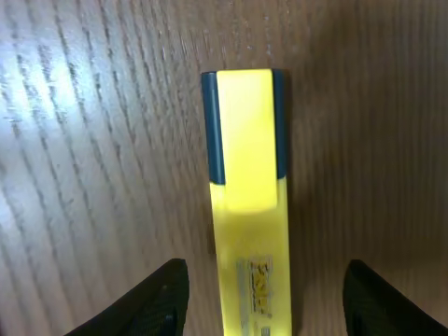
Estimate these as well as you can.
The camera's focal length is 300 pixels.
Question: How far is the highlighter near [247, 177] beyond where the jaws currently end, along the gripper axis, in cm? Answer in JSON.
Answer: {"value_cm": 1}

